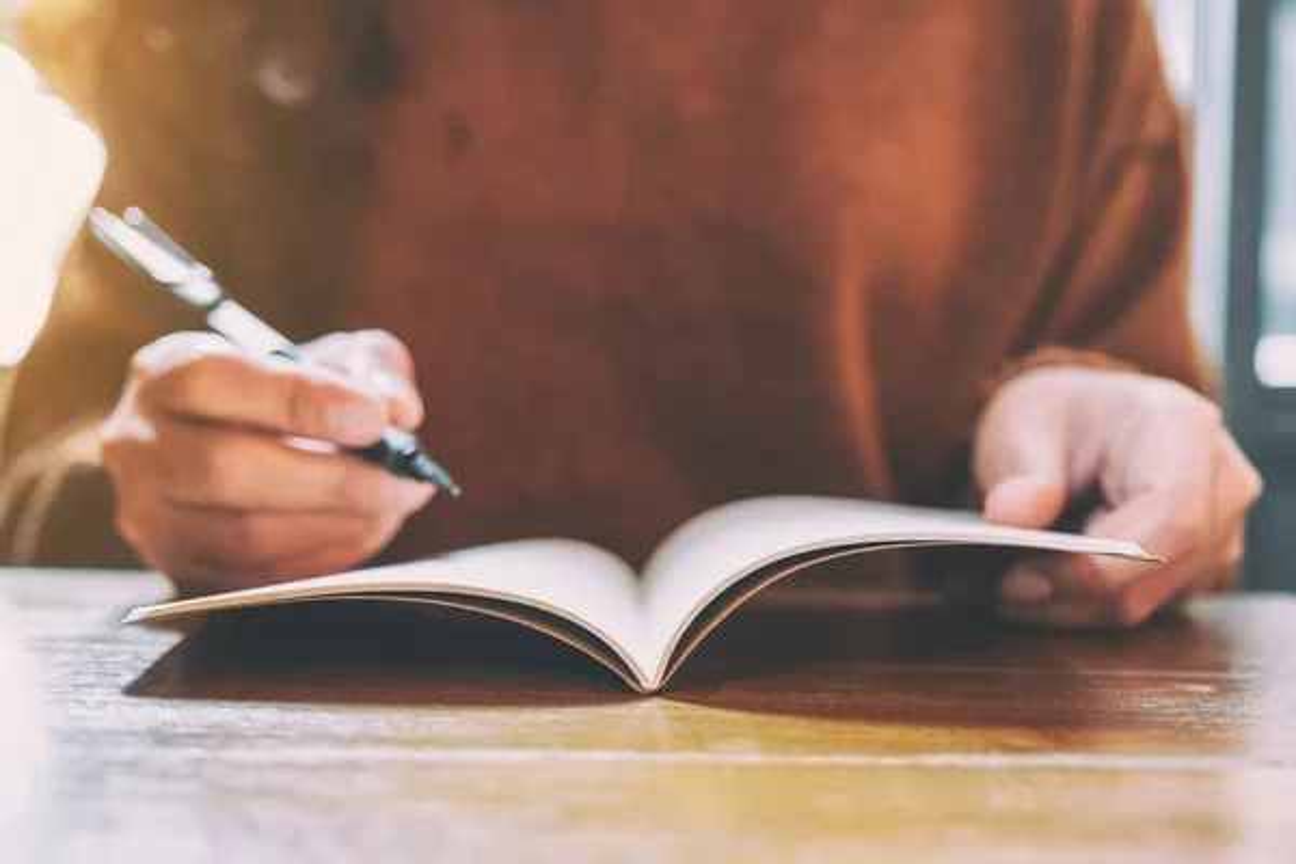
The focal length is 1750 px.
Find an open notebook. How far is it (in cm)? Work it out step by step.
Pixel: (668, 584)
Edges: (132, 618), (1152, 558)
Size in pixels = sqrt((1152 - 132)^2 + (618 - 558)^2) = 1022 px
Real size: about 27.0 cm
Distance = focal length * real size / size in pixels = 1750 * 27.0 / 1022 = 46.2 cm
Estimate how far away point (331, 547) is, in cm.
54.0
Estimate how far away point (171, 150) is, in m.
0.717
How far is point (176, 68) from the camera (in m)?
0.712
